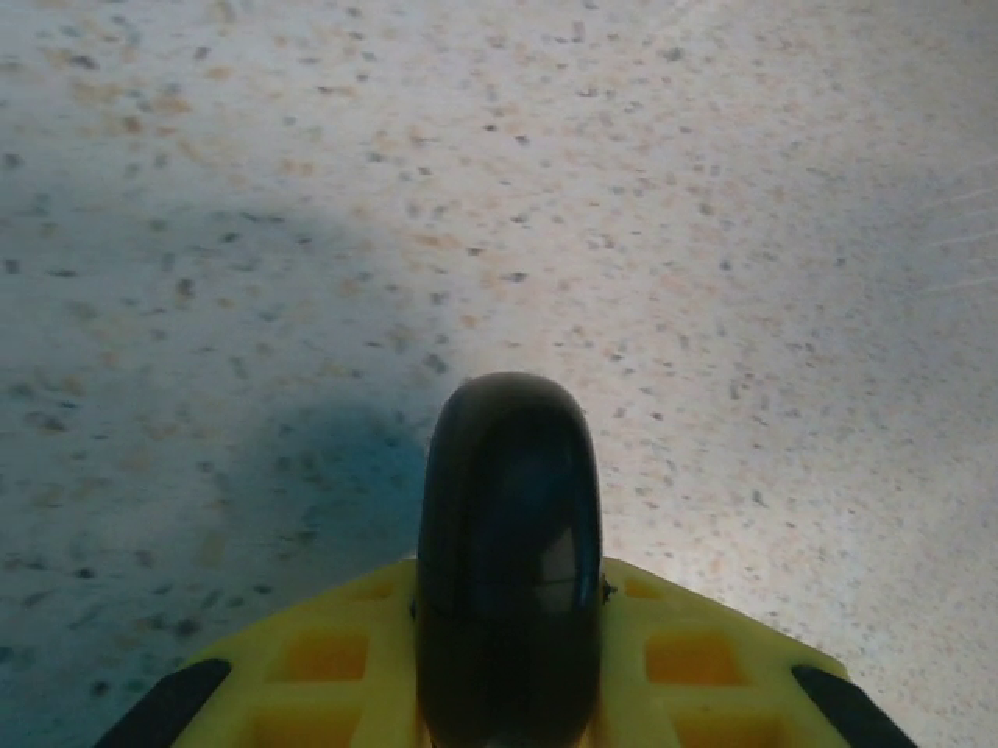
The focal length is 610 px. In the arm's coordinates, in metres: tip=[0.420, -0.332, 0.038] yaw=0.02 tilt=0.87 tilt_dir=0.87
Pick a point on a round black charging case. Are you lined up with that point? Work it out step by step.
Round black charging case: at (509, 530)
Spot straight below the gripper: (429, 573)
Error right in the picture ≈ -0.018 m, ignoring height (the point only appears right of the landing spot because of the viewpoint)
Error up in the picture ≈ 0.013 m
Picture right, in the arm's axes = (cos(yaw), sin(yaw)) = (cos(0.02), sin(0.02)) = (1.000, 0.020)
Picture up, in the arm's axes = (-sin(yaw), cos(yaw)) = (-0.020, 1.000)
Move = error right · picture right + error up · picture up = -0.018 · (1.000, 0.020) + 0.013 · (-0.020, 1.000) = (-0.018, 0.013) m
New position = tip + move = (0.420, -0.332) + (-0.018, 0.013) = (0.402, -0.319) m
Distance to move = √((-0.018)² + 0.013²) = 0.022 m
Lined up (within 0.02 m)? 0.022 ≥ 0.02, so no
